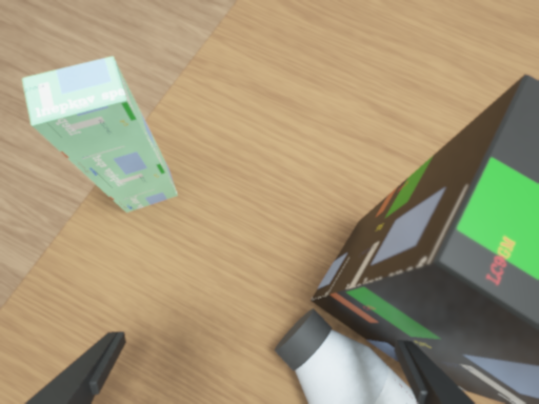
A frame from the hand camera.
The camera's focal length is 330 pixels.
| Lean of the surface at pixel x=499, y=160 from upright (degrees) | 90 degrees |
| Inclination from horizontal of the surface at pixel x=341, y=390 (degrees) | 25 degrees |
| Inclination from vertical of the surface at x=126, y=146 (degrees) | 0 degrees |
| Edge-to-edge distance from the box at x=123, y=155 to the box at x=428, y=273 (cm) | 10.8 centimetres |
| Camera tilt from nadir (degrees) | 20 degrees |
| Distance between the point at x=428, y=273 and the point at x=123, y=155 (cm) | 13.7 centimetres |
